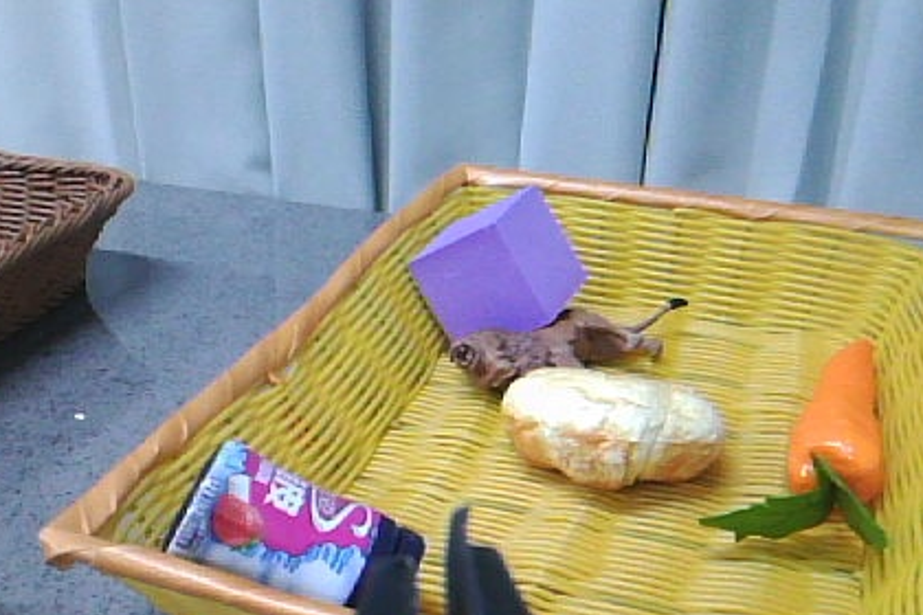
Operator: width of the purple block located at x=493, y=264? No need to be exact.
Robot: Approx. 81 mm
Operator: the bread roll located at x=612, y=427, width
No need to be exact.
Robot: Approx. 50 mm
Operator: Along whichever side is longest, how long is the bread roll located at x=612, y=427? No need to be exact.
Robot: Approx. 94 mm
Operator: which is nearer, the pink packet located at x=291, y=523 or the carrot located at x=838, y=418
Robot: The pink packet
